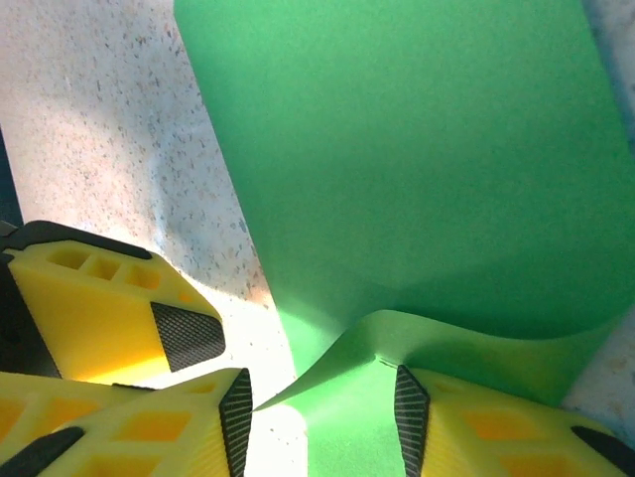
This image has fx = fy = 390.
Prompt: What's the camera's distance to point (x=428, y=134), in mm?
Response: 76 mm

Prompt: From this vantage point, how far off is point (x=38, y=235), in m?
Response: 0.122 m

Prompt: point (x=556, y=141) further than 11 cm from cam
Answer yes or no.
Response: no

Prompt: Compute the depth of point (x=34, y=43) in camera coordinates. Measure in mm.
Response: 275 mm

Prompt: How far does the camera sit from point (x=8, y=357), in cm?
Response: 12.2 cm

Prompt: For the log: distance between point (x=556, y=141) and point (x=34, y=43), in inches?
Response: 13.7 in

